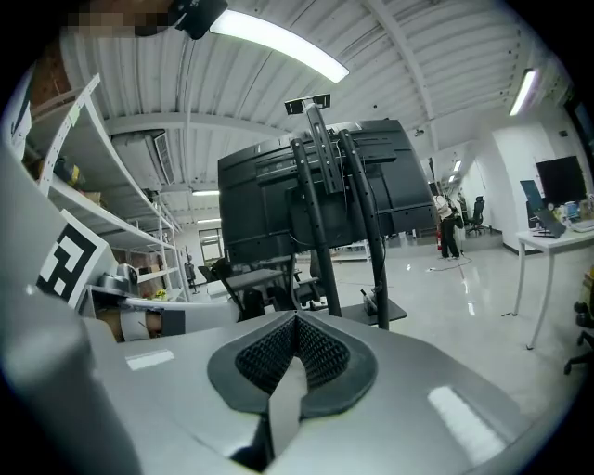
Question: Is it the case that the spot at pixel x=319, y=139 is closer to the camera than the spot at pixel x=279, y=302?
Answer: Yes.

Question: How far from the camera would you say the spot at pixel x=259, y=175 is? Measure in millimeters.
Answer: 608 mm.

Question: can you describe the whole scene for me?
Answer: it's a workshop or office-like room with a white ribbed ceiling, long bright lights and a shiny pale floor. a large black screen seen from behind stands in the middle, with white shelves on the left and a white desk with a monitor on the right. someone is standing further back, and a grey gripper fills the bottom of the view.

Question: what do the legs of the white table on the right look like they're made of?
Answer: white-painted metal, it seems

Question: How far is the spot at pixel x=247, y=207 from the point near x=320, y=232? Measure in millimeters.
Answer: 423 mm.

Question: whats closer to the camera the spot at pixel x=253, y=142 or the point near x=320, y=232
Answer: The point near x=320, y=232.

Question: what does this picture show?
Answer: a fisheye view of a bright indoor workspace, with the back of a big black screen on a stand in the middle and shelves and desks around it.

